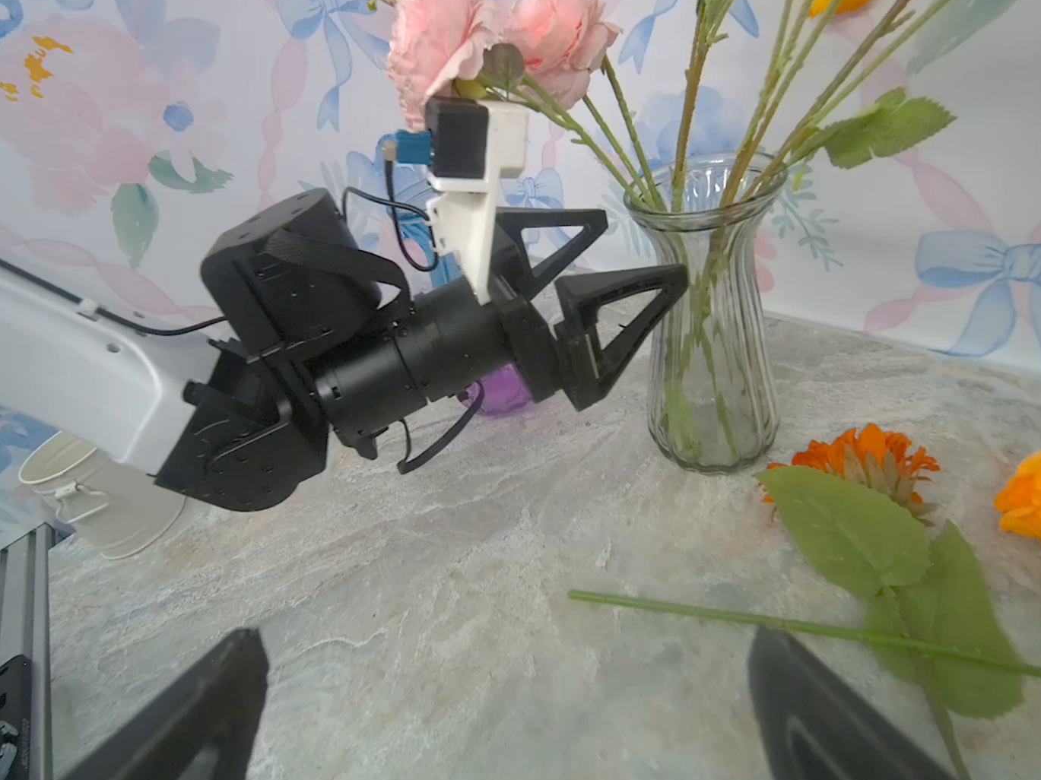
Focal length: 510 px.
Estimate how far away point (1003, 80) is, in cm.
36.5
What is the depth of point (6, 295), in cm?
21.9
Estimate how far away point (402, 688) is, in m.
0.358
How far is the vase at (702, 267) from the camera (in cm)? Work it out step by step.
Real span ≈ 22.5 cm
Endpoints: (697, 470), (706, 155)
Span in the image = √((706 − 697)² + (470 − 155)²) = 315 px
Distance from the camera = focal length × real span ÷ span in the image = 510 × 22.5 ÷ 315 = 36.4 cm
